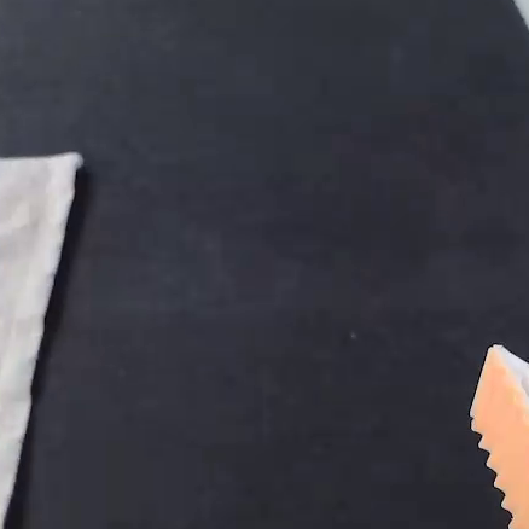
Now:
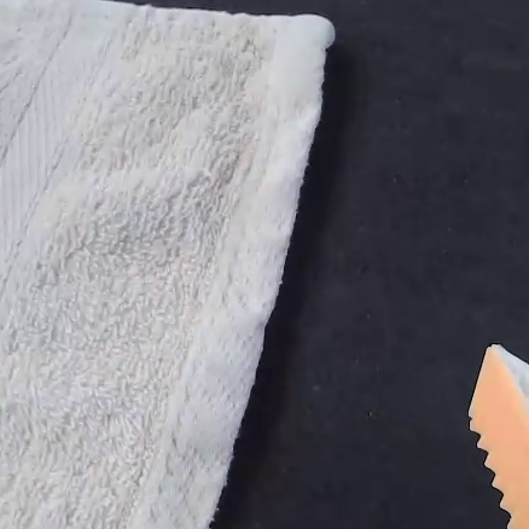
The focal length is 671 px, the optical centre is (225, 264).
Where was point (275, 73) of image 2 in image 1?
[57, 183]
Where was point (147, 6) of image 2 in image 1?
out of view
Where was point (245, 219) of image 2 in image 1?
[43, 247]
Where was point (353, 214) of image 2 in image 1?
[92, 240]
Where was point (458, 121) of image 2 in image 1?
[146, 191]
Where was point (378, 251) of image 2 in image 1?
[103, 253]
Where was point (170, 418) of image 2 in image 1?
[15, 330]
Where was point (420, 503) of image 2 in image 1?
[129, 354]
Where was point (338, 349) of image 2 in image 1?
[86, 294]
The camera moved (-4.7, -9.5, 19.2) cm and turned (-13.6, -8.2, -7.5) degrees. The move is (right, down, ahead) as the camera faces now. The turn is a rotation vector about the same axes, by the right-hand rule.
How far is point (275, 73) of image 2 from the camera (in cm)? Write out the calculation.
In image 1: (57, 183)
Lens distortion: too large to triangulate
Depth by eye ≈ 18.3 cm
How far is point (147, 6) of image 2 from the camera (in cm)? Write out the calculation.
In image 1: out of view, so can't triangulate
Depth by eye ≈ 20.0 cm
